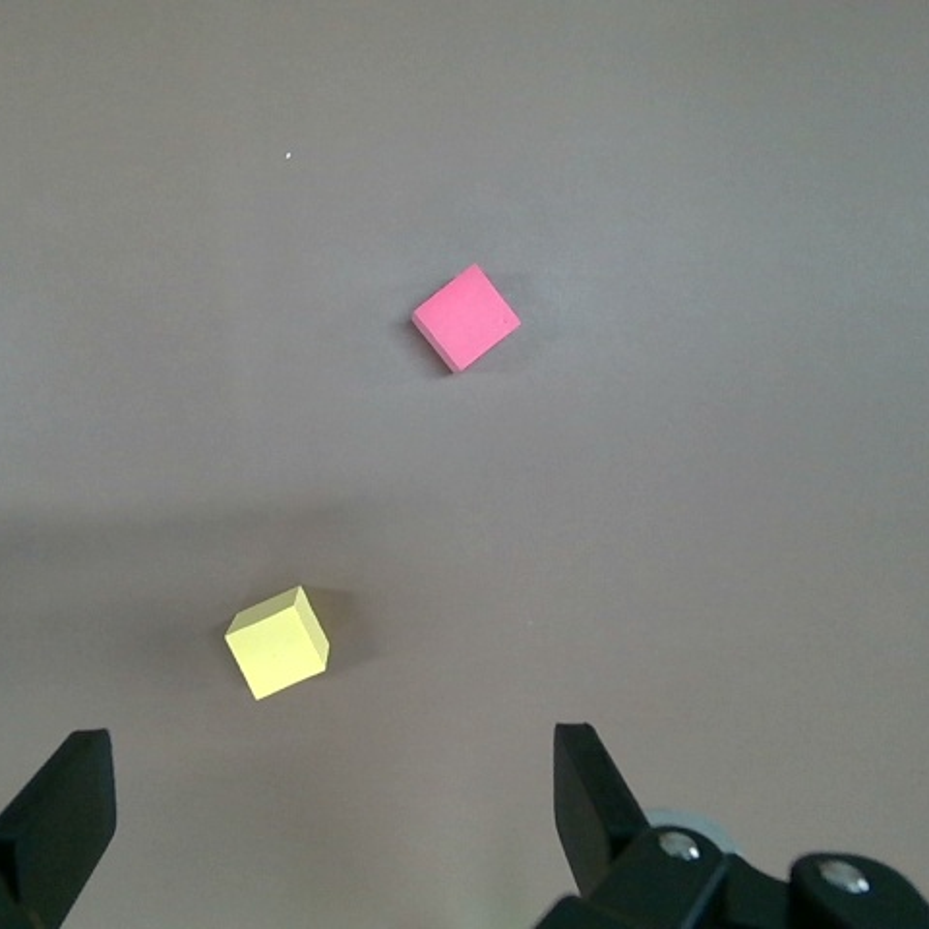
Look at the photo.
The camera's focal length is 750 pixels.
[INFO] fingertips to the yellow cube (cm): 44.8
